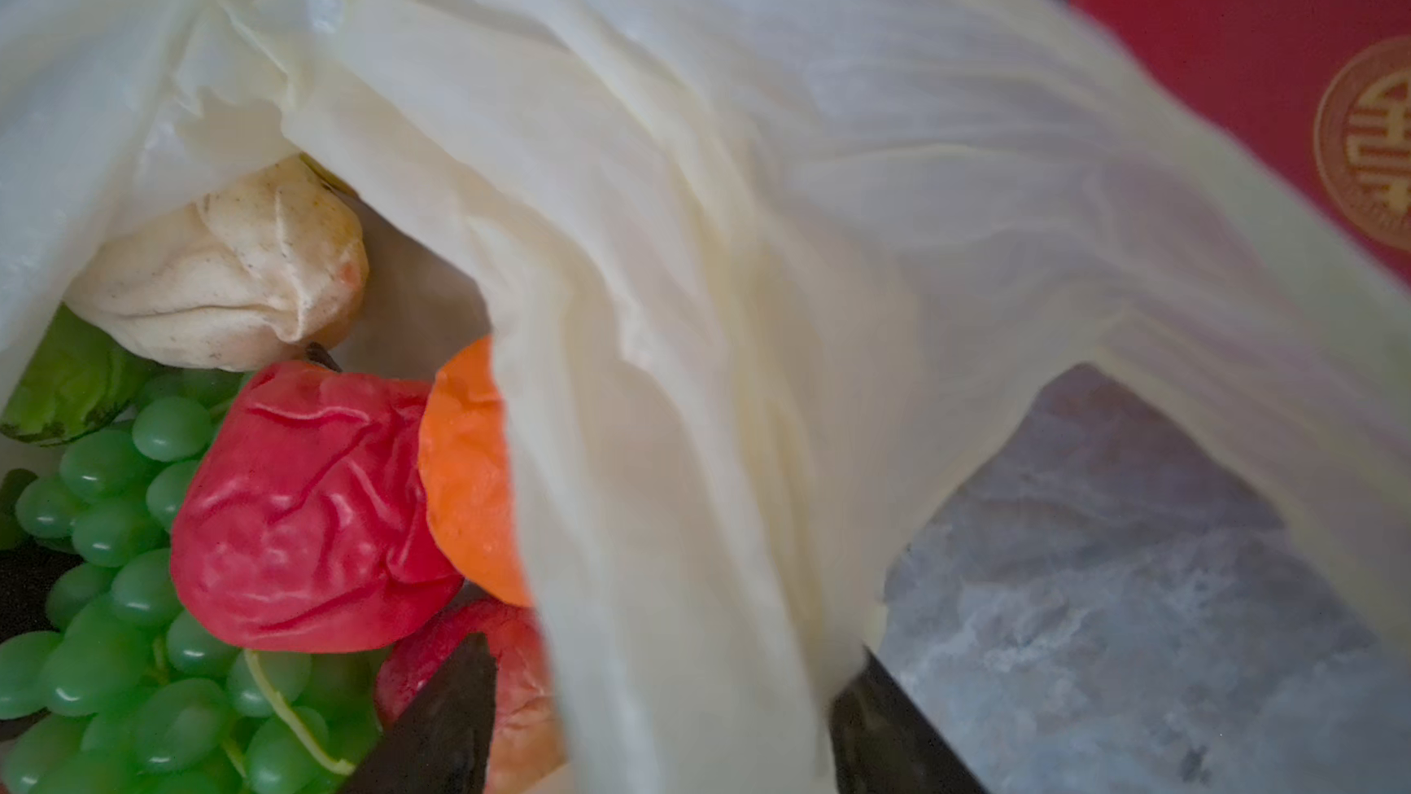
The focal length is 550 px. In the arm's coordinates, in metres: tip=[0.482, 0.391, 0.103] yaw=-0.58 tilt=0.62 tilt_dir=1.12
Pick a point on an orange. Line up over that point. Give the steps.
Orange: pixel (464, 461)
Going straight down, the gripper lands at: (679, 558)
Error right in the picture: about -0.043 m
Error up in the picture: about 0.029 m
Picture right, in the arm's axes = (cos(yaw), sin(yaw)) = (cos(-0.58), sin(-0.58)) = (0.836, -0.548)
Picture up, in the arm's axes = (-sin(yaw), cos(yaw)) = (0.548, 0.836)
Move = error right * picture right + error up * picture up = -0.043 * (0.836, -0.548) + 0.029 * (0.548, 0.836) = (-0.020, 0.048) m
Target = tip + move = (0.482, 0.391) + (-0.020, 0.048) = (0.462, 0.439) m
Length of the move = sqrt((-0.020)^2 + 0.048^2) = 0.052 m
Lined up already (within 0.02 m)? 0.052 >= 0.02, so no
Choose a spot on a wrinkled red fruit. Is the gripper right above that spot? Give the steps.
Wrinkled red fruit: pixel (307, 563)
Going straight down, the gripper lands at: (679, 558)
Error right in the picture: about -0.078 m
Error up in the picture: about 0.009 m
Picture right, in the arm's axes = (cos(yaw), sin(yaw)) = (cos(-0.58), sin(-0.58)) = (0.836, -0.548)
Picture up, in the arm's axes = (-sin(yaw), cos(yaw)) = (0.548, 0.836)
Move = error right * picture right + error up * picture up = -0.078 * (0.836, -0.548) + 0.009 * (0.548, 0.836) = (-0.060, 0.050) m
Target = tip + move = (0.482, 0.391) + (-0.060, 0.050) = (0.422, 0.441) m
Length of the move = sqrt((-0.060)^2 + 0.050^2) = 0.078 m
Lined up (within 0.02 m)? 0.078 >= 0.02, so no
